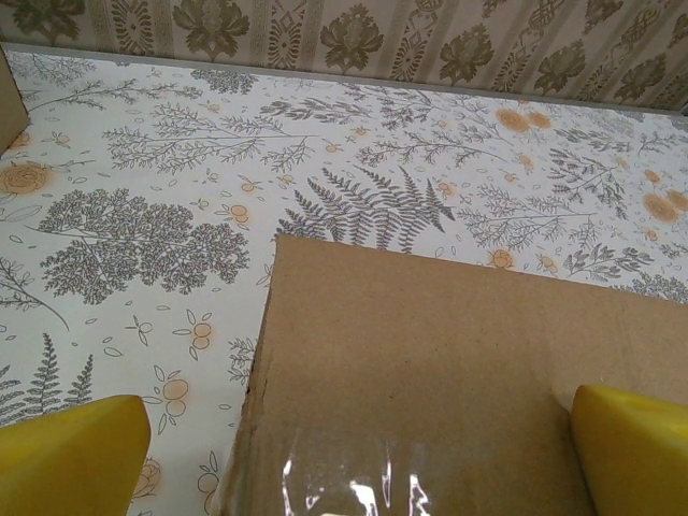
In camera coordinates, the spot at pixel (567, 401) has a depth of 9.1 centimetres.
In camera coordinates, the spot at pixel (452, 318) has a depth of 9.3 centimetres.
In camera coordinates, the spot at pixel (658, 46) has a depth of 53.8 centimetres.
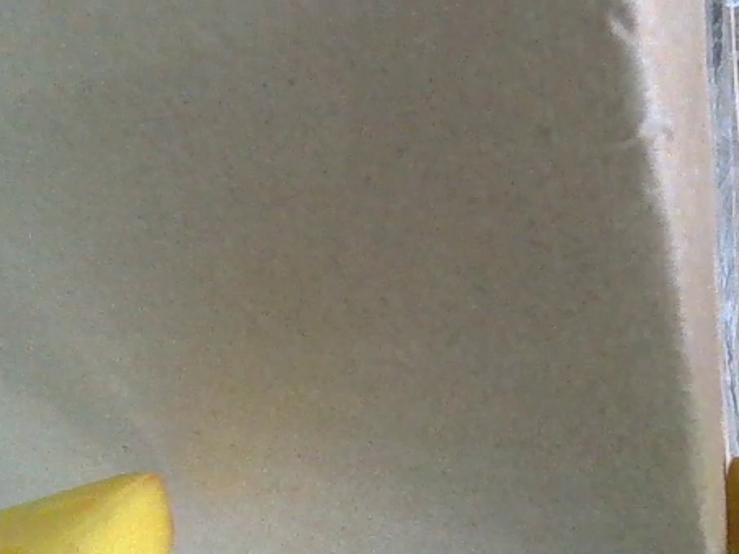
In camera coordinates, the spot at pixel (679, 75) has a depth of 5.8 centimetres.
In camera coordinates, the spot at pixel (311, 62) has a depth of 6.2 centimetres.
In camera coordinates, the spot at pixel (612, 499) has a depth of 7.6 centimetres.
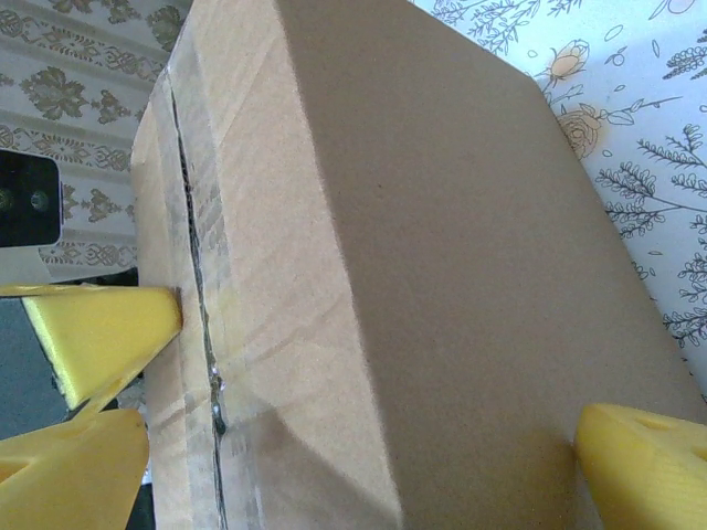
In camera coordinates, the spot at pixel (90, 204) has a depth of 61.4 centimetres.
In camera coordinates, the spot at pixel (591, 70) has a depth of 20.7 centimetres.
In camera coordinates, the spot at pixel (254, 31) has a depth of 10.6 centimetres.
